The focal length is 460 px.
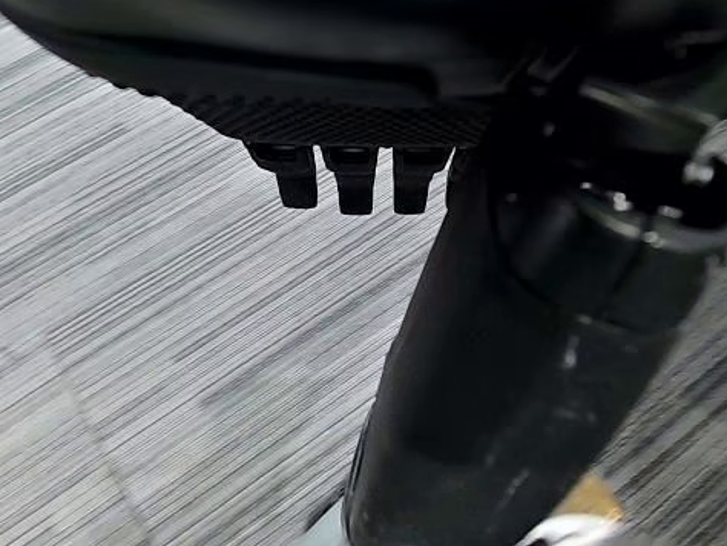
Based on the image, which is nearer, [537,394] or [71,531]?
[537,394]

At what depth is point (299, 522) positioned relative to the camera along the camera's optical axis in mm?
540

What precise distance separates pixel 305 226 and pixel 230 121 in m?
0.58

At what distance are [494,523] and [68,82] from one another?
887mm

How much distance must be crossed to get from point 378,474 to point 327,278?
542 mm

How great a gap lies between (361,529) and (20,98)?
0.89m

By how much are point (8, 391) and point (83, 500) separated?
17.1cm

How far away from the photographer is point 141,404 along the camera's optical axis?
0.59 metres

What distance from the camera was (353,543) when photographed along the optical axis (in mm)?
105

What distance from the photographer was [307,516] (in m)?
0.54

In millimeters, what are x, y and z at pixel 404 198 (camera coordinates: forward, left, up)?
(136, -12, 22)

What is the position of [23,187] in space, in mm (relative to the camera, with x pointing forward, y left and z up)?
(696, 482, 122)

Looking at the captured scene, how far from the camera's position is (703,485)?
1.701 ft

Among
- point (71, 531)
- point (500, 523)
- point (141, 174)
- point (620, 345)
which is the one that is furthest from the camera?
point (141, 174)

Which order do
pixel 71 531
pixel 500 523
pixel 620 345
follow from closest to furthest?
pixel 620 345 < pixel 500 523 < pixel 71 531

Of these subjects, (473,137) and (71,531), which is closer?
(473,137)

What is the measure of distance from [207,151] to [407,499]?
689 millimetres

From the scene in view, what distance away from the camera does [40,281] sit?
0.65 meters

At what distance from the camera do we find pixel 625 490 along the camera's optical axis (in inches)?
20.56

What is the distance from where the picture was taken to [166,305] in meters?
0.63

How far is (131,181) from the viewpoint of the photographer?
686mm

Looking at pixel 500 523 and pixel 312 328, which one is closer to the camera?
pixel 500 523

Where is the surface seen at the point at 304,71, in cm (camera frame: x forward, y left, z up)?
(5.9, 0.7, 2.5)
